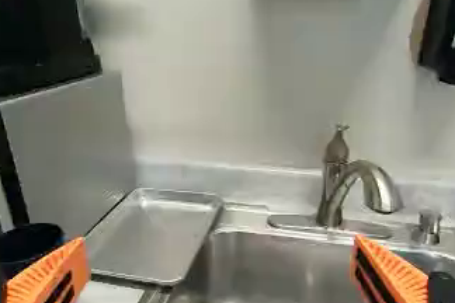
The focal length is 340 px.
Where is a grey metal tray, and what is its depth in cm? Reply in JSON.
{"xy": [149, 240], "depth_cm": 71.4}
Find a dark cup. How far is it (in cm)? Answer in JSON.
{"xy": [14, 250], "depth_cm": 45.5}
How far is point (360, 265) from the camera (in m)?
0.17
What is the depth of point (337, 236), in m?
0.72
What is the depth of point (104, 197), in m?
0.74
